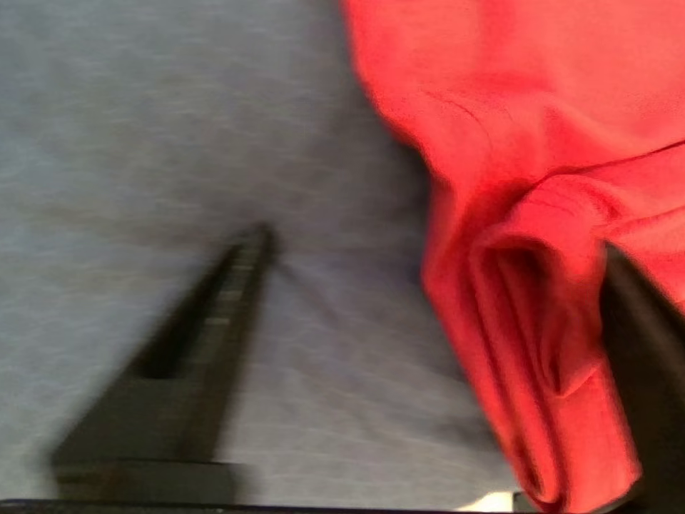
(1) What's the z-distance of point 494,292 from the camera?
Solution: ~113 millimetres
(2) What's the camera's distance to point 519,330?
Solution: ~114 millimetres
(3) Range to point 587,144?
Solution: ~118 millimetres
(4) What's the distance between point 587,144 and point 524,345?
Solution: ~56 millimetres
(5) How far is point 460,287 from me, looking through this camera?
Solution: ~116 millimetres
